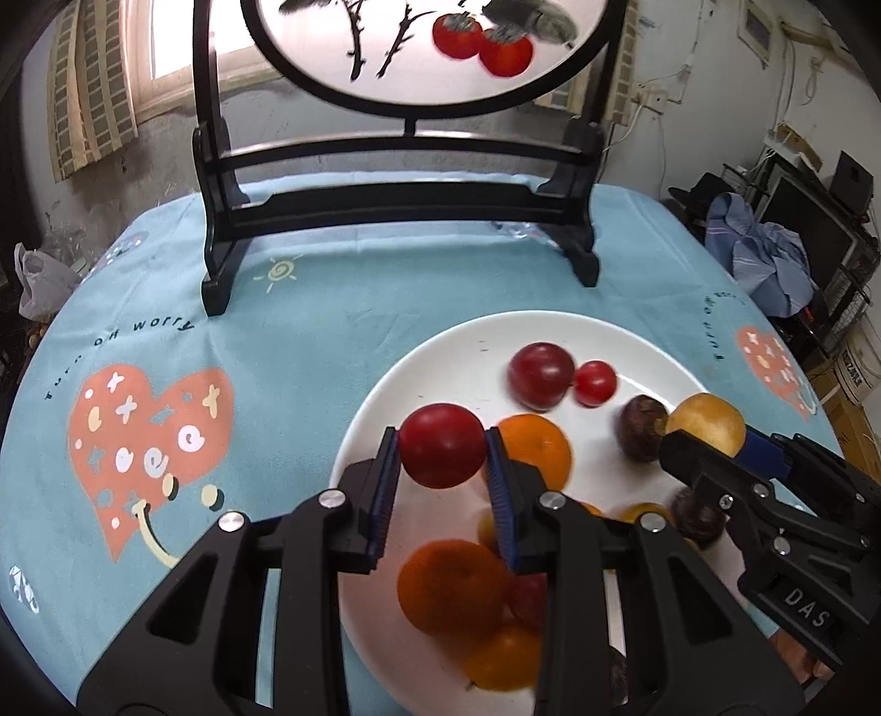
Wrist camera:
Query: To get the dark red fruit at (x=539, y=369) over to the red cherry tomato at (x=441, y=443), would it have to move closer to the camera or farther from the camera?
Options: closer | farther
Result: closer
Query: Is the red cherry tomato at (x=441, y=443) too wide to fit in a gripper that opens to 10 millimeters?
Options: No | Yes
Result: Yes
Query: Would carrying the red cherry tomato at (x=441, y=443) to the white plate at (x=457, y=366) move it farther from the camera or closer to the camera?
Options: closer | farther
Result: farther
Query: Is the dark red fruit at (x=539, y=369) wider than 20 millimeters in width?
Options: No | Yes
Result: Yes
